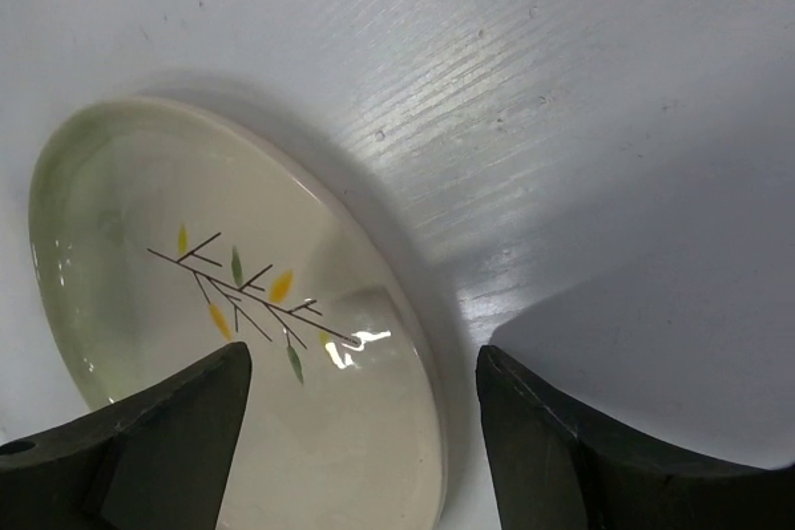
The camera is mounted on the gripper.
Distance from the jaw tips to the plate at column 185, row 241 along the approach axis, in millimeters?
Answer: 58mm
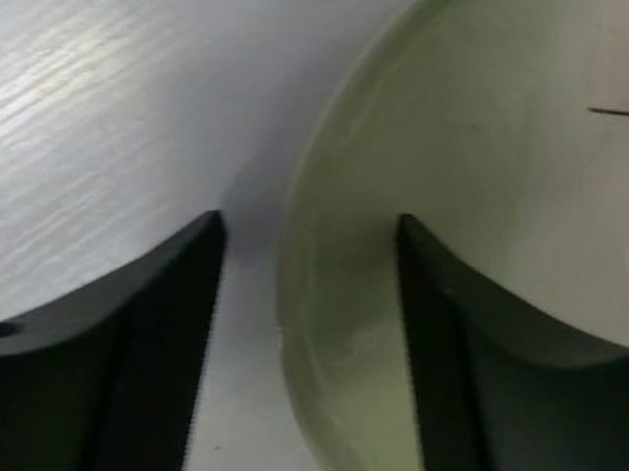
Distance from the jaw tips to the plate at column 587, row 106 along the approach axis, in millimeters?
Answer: 26mm
